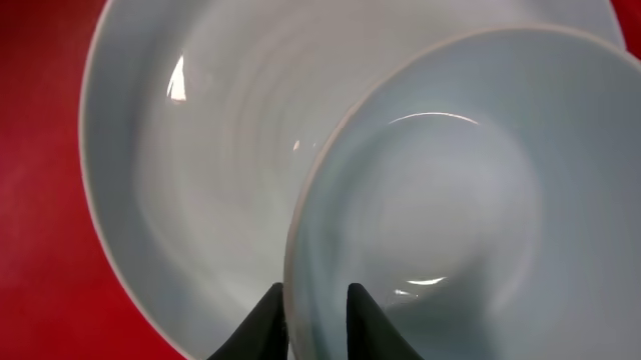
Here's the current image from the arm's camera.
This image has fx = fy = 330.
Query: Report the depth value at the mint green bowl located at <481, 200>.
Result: 14 cm
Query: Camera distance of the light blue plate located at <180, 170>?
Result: 12 cm
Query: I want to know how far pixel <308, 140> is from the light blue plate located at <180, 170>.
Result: 5 cm
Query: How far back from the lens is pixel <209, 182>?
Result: 12 cm
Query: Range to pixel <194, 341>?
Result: 11 cm
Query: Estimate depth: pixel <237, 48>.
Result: 12 cm
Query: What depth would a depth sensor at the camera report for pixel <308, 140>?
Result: 12 cm
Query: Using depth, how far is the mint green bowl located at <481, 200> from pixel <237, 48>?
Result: 11 cm
